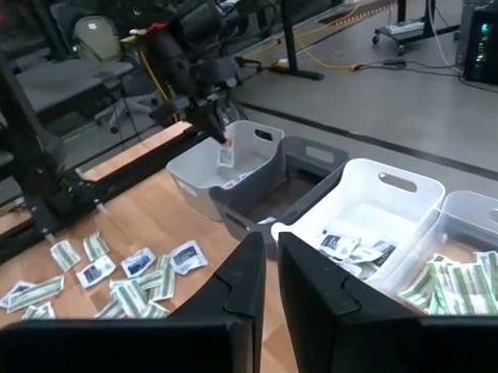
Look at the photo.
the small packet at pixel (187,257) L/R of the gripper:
Left.
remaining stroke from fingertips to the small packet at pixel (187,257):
35.1 cm.
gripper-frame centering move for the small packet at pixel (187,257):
9.8 cm to the left, 22.9 cm down.
